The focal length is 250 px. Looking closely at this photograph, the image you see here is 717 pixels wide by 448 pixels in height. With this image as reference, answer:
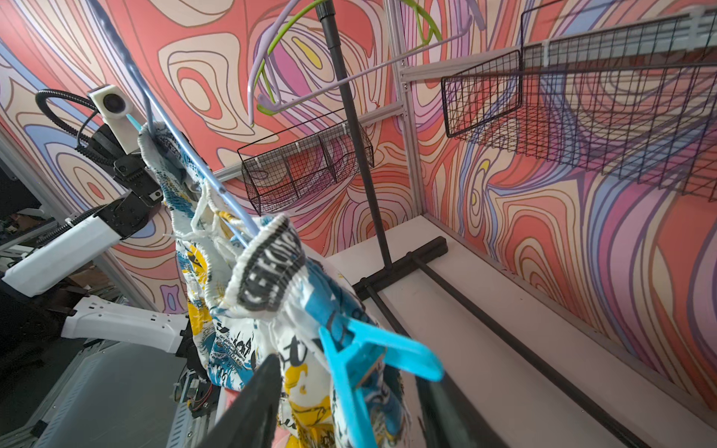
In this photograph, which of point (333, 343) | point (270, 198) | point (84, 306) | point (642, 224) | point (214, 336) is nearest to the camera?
point (333, 343)

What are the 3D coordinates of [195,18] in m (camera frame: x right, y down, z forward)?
(-0.395, -0.464, 0.588)

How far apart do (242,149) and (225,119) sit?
0.281ft

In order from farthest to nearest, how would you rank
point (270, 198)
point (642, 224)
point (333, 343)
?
point (270, 198)
point (642, 224)
point (333, 343)

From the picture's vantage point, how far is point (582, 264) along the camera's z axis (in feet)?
1.61

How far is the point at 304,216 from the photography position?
87.9 cm

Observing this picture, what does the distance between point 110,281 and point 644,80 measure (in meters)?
1.25

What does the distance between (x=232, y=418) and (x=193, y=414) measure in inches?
26.39

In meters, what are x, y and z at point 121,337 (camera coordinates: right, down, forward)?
(-0.475, 0.213, 0.480)

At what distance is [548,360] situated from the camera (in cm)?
46.5

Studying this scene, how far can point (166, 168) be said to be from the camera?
0.768 ft

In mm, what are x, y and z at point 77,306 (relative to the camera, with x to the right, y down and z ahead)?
(-530, 145, 447)

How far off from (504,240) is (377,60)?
59.8cm

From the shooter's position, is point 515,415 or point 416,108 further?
point 416,108

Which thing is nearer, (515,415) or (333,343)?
(333,343)

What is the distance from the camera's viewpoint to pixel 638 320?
434mm

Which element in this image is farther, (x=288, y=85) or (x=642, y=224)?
(x=288, y=85)

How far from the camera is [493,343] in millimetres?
511

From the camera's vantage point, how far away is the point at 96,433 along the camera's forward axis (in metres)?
0.56

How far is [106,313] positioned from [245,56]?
63.5cm

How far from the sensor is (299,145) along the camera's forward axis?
0.76 metres

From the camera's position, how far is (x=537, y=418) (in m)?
0.40

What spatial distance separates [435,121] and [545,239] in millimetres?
407
